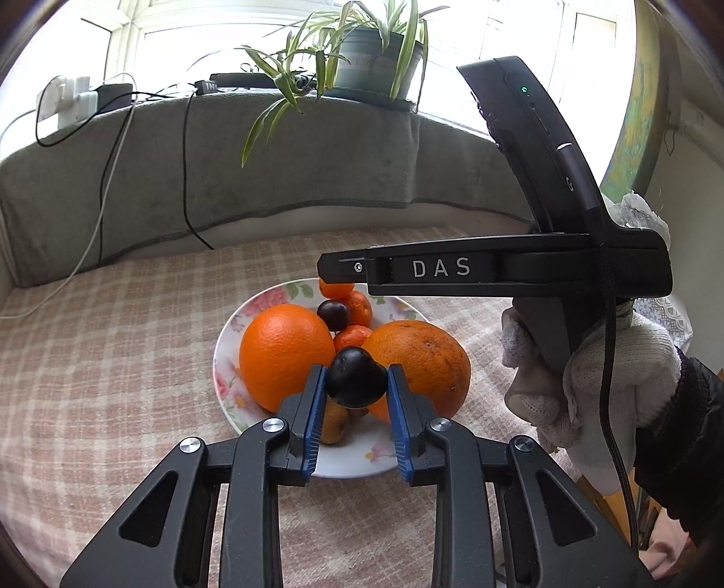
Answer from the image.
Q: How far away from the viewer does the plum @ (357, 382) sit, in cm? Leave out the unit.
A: 10.8
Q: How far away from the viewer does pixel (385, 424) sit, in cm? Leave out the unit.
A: 17.8
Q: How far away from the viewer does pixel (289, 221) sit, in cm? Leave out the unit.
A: 37.1
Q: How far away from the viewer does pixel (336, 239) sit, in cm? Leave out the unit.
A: 38.9
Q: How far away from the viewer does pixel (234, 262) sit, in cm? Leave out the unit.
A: 30.8
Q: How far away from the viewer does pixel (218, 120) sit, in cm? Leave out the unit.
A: 23.8
